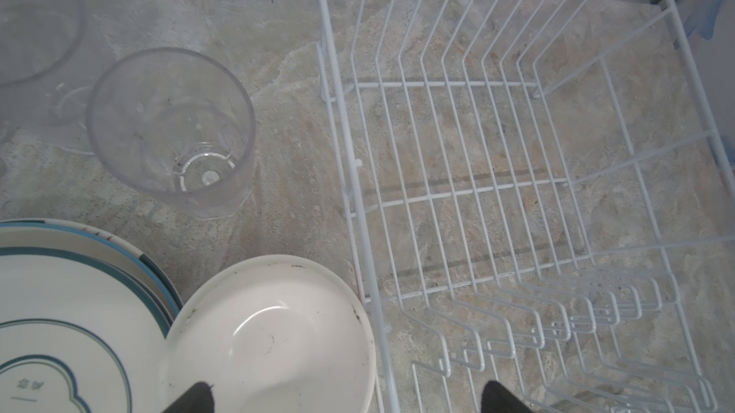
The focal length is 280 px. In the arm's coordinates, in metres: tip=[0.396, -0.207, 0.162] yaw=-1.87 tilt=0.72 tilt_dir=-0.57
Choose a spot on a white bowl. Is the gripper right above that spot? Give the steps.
White bowl: pixel (274, 348)
Spot straight below the gripper: (309, 348)
Error right in the image ~ -0.025 m
Error up in the image ~ 0.001 m
Image right, in the arm's axes = (cos(yaw), sin(yaw)) = (cos(-1.87), sin(-1.87)) = (-0.295, -0.956)
Image up, in the arm's axes = (-sin(yaw), cos(yaw)) = (0.956, -0.295)
Move = error right * image right + error up * image up = -0.025 * (-0.295, -0.956) + 0.001 * (0.956, -0.295) = (0.008, 0.024) m
New position = tip + move = (0.396, -0.207) + (0.008, 0.024) = (0.404, -0.183) m
Distance to move = sqrt(0.008**2 + 0.024**2) = 0.025 m
Lined up (within 0.02 m)? 0.025 >= 0.02, so no
